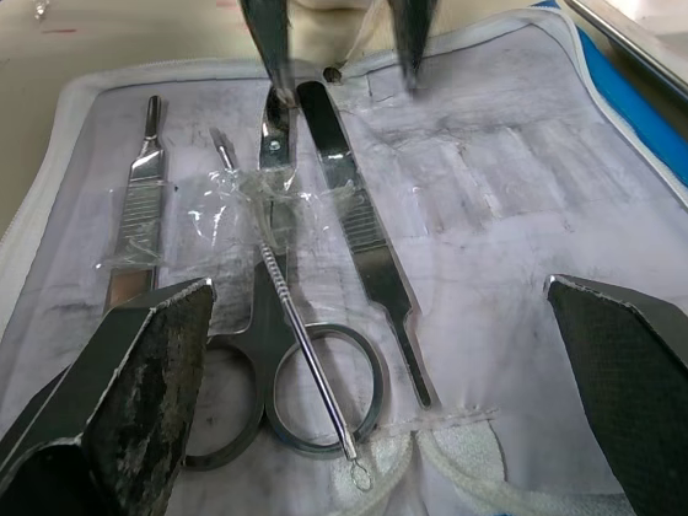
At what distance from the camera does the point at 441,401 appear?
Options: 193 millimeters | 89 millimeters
89 millimeters
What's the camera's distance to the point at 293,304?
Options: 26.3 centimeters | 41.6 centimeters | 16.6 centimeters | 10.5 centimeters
10.5 centimeters
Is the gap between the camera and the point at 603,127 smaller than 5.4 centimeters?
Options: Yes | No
No
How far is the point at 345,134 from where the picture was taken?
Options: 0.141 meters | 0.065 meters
0.141 meters
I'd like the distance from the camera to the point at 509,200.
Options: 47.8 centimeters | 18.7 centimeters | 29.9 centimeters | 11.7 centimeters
11.7 centimeters
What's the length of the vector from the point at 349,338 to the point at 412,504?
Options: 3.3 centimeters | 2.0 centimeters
3.3 centimeters
